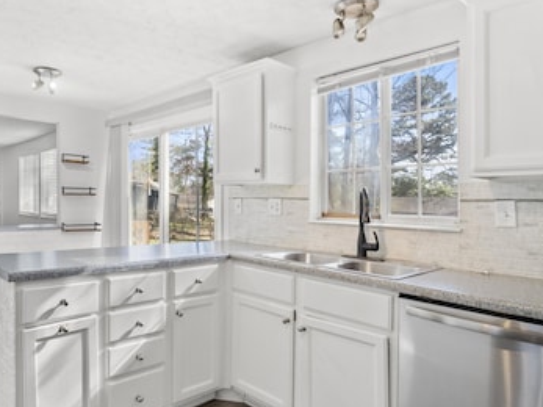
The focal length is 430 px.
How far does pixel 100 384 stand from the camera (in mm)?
1974

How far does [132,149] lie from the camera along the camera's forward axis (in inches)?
190

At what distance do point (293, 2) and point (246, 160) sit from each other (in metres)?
1.03

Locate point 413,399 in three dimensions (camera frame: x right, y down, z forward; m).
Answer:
(0.56, 0.80, 1.85)

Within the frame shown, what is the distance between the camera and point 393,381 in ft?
6.31

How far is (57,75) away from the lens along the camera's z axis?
3356 millimetres

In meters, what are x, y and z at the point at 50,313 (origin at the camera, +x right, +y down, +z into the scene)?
(-1.00, 0.50, 1.77)

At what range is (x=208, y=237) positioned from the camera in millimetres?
4009

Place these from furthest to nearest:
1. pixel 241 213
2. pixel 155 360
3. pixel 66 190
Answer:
pixel 66 190
pixel 241 213
pixel 155 360

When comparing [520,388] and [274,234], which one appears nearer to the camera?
[520,388]

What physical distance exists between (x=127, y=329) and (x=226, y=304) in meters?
0.67

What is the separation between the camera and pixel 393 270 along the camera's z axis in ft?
7.87

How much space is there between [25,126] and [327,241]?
4.29 metres

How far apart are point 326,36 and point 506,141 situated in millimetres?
1393

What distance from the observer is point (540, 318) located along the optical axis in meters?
1.55

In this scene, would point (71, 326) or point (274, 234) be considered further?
point (274, 234)

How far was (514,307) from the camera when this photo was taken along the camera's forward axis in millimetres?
1595

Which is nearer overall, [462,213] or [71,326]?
[71,326]

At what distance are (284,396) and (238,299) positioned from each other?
0.58 metres

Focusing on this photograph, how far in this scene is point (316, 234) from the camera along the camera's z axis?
2.94m

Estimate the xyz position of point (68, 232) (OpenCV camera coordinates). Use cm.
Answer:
(-236, 33, 458)

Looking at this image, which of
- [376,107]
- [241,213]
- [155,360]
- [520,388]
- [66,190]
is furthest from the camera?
[66,190]

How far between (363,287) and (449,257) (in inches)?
25.5
